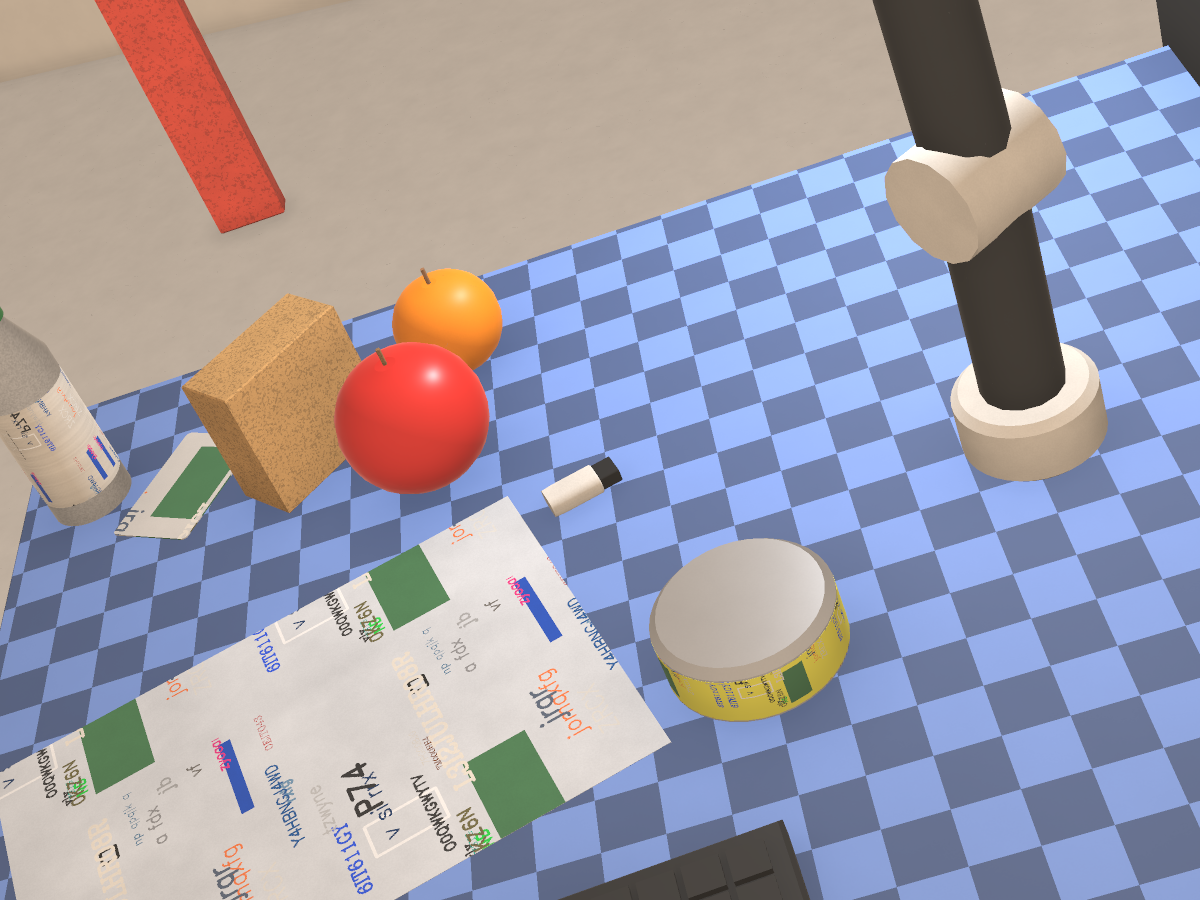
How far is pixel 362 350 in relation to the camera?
1.13 m

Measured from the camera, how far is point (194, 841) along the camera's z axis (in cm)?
86.5

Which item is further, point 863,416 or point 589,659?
point 863,416

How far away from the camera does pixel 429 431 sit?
0.96 m

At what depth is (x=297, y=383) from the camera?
1.01m

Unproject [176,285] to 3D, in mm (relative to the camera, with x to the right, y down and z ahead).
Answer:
(-702, -273, 3099)

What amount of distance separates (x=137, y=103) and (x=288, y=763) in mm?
3037

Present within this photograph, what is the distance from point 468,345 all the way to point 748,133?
6.265ft

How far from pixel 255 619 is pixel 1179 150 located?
558mm

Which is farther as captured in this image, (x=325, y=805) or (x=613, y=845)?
(x=325, y=805)

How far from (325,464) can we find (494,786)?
275 mm

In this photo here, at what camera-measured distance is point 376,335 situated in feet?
3.74

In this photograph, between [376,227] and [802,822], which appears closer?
[802,822]

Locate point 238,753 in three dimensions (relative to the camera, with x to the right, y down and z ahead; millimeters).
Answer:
(-174, 146, 900)

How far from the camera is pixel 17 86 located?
156.16 inches

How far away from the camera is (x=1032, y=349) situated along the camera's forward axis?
83.2 cm

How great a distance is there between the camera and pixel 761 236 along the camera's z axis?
3.567 feet
